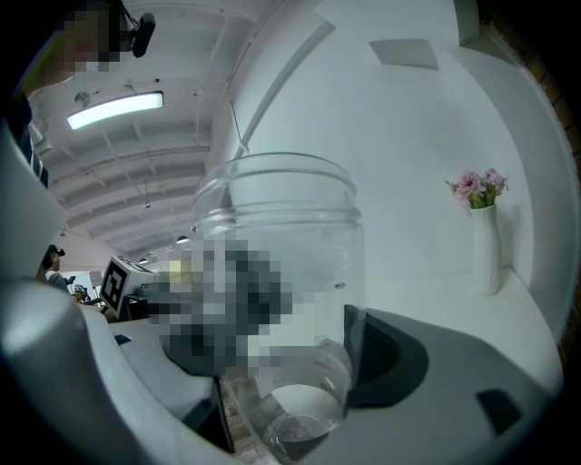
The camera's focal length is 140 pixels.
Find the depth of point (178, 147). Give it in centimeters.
roughly 183.6 cm

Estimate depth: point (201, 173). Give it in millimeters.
roughly 3070 mm

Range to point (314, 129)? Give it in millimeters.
roughly 621 mm

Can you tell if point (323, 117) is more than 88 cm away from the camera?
no

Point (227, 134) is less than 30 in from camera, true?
no

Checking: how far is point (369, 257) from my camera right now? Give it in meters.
roughly 0.585 m

